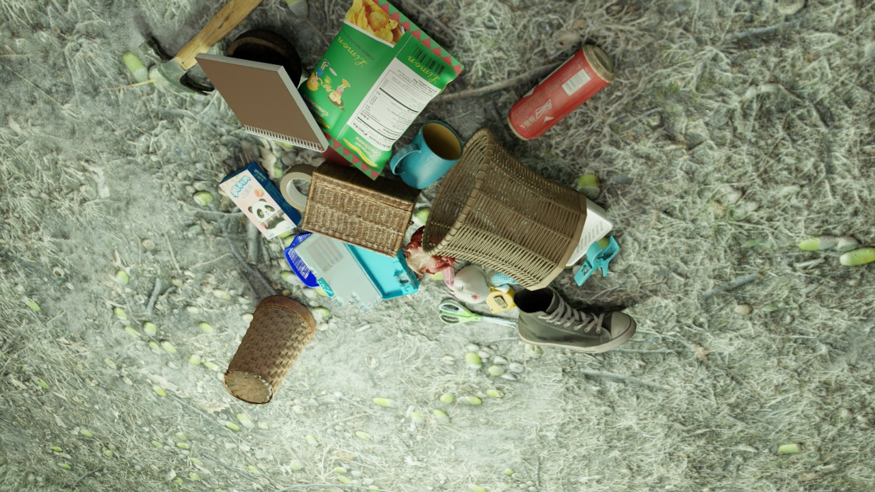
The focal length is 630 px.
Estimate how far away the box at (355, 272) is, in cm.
128.7
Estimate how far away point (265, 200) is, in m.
1.252
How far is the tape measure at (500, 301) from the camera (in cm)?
128.8
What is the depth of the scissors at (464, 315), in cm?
135.8
